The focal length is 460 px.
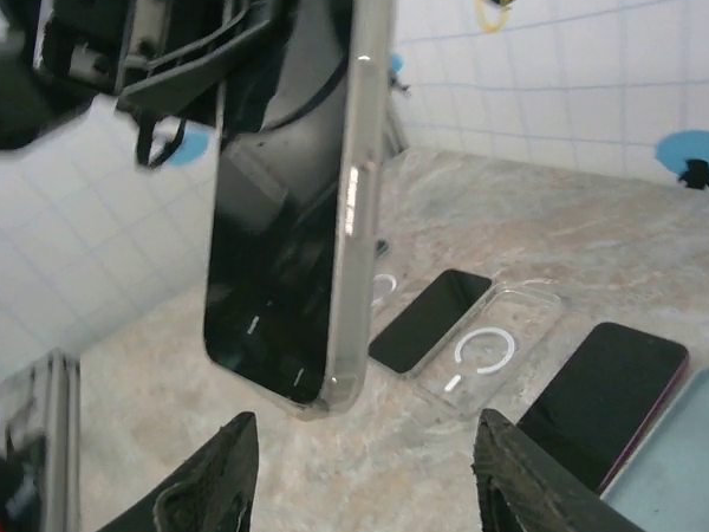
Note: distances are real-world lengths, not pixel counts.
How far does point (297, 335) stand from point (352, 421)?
1.070 feet

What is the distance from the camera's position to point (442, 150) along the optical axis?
2.760 feet

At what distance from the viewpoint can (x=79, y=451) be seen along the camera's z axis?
0.54m

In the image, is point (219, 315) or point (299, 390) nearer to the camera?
point (299, 390)

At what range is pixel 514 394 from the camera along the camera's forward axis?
376 millimetres

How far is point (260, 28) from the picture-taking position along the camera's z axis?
132 mm

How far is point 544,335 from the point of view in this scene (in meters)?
0.41

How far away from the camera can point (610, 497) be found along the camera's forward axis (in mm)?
285

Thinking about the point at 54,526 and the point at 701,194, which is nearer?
the point at 54,526

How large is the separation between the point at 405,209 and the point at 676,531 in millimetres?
523

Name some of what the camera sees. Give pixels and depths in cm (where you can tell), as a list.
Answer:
- white ring (485, 350)
- bare black phone (428, 319): 47.6 cm
- pale blue case (685, 456): 29.0 cm
- cased phone (286, 208): 12.4 cm

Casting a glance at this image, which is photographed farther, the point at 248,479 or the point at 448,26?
the point at 448,26

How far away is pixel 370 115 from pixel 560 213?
508 mm

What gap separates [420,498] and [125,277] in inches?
25.74

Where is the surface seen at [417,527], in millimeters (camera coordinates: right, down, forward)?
(44, 183, 320)

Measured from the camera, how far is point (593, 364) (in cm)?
35.9

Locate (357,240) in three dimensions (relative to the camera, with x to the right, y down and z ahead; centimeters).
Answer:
(0.1, -0.6, 10.7)

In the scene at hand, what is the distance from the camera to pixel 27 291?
2.387 ft
